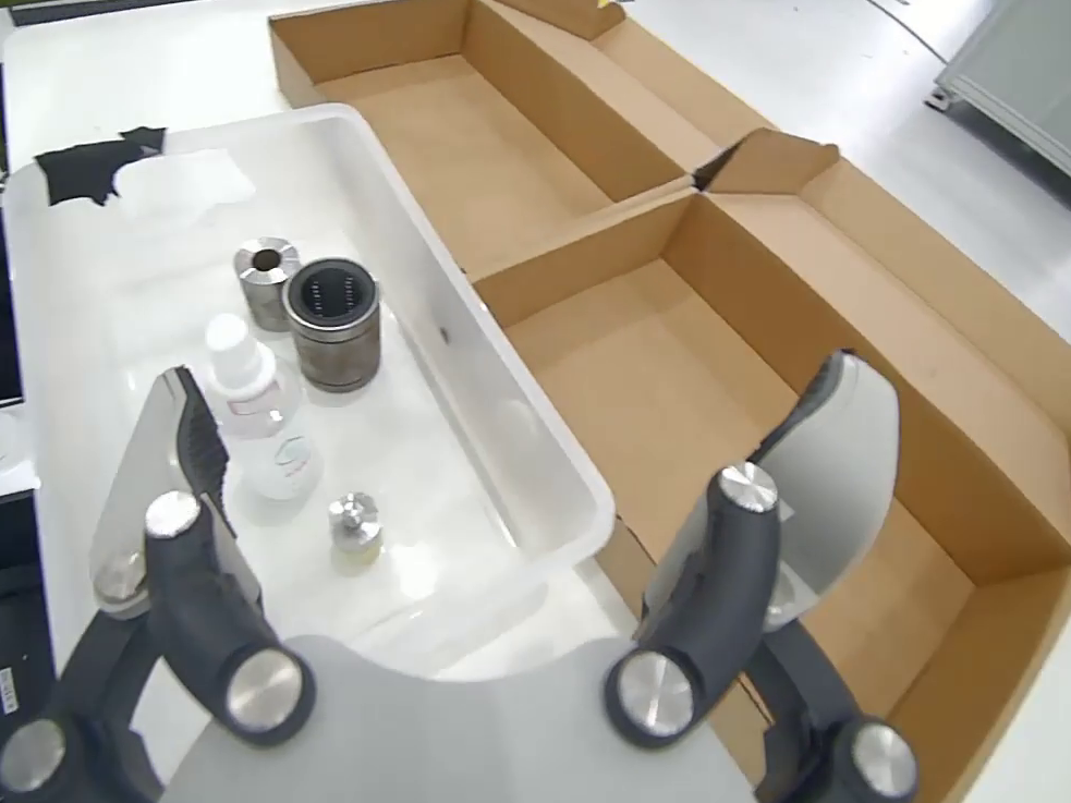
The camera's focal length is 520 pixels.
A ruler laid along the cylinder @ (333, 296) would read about 8.0 cm.
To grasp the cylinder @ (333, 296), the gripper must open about 4.7 cm.
